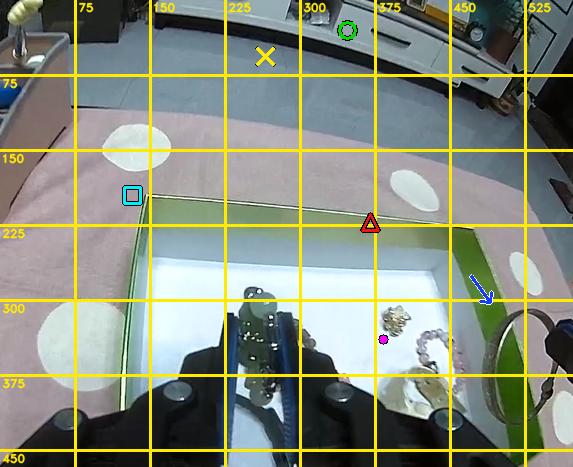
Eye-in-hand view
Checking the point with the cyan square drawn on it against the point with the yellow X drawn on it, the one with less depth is the point with the cyan square drawn on it.
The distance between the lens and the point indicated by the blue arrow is 26.7 centimetres.
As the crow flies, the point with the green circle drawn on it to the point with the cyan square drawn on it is 163.6 centimetres.
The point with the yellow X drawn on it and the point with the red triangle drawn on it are 150.6 centimetres apart.
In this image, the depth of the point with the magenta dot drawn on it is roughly 28.6 centimetres.
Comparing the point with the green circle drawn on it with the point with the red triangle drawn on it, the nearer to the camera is the point with the red triangle drawn on it.
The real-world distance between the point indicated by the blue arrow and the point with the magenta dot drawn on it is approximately 10.0 centimetres.
